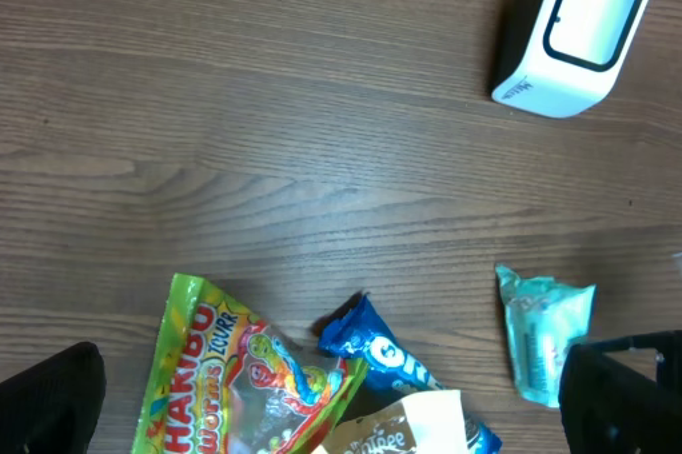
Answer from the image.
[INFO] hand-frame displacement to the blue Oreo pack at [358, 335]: Right 2.6 cm, down 16.8 cm, forward 20.0 cm
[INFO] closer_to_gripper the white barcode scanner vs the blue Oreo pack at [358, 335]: The blue Oreo pack
